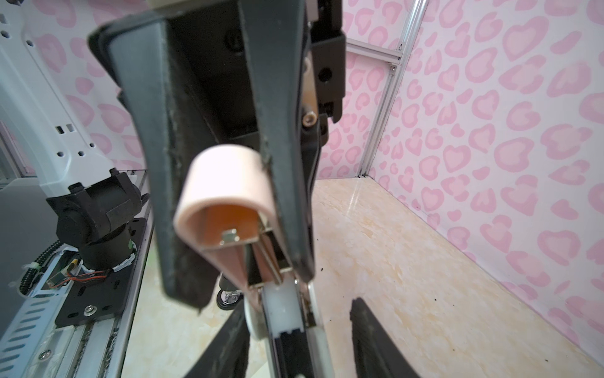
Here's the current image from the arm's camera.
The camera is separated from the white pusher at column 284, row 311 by 82 millimetres.
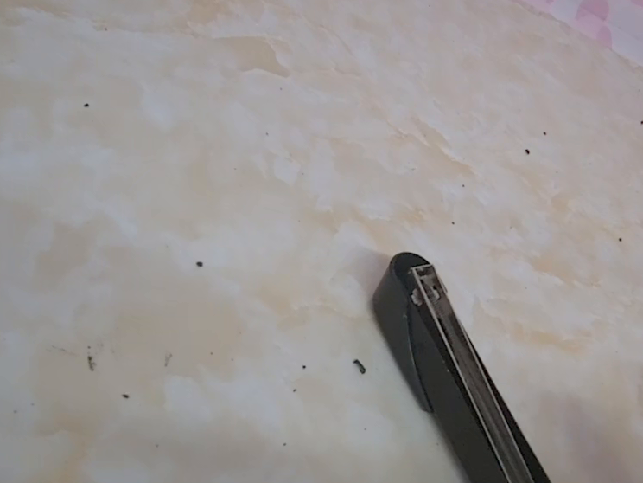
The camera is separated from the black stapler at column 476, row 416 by 227 millimetres.
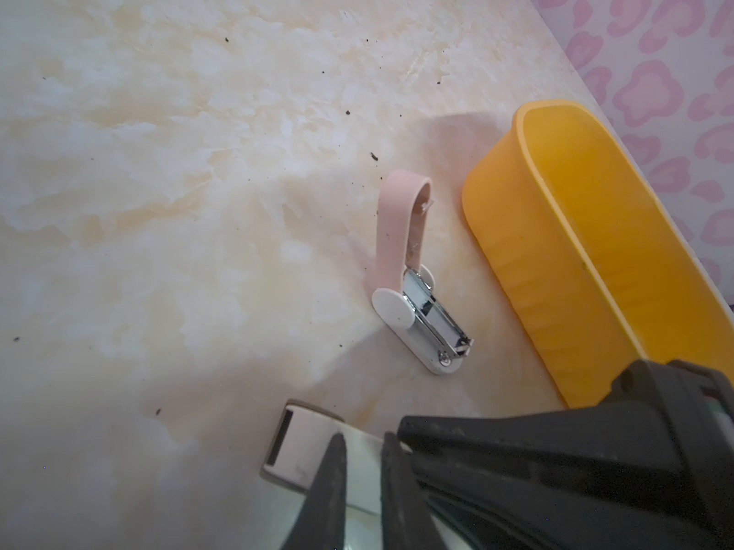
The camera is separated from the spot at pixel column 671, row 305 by 272 millimetres.
